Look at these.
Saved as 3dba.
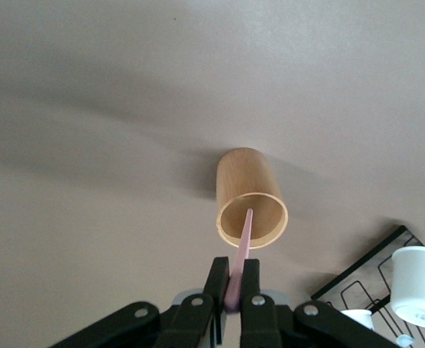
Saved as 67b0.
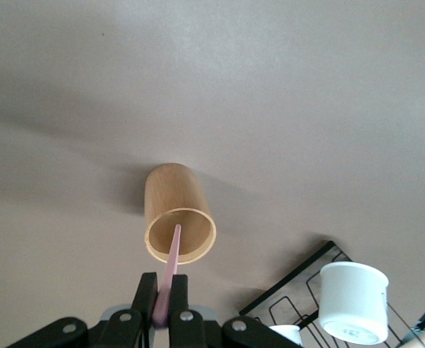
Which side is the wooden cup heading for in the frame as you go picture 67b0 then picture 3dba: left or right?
Right
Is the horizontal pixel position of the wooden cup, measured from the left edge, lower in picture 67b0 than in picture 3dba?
Yes
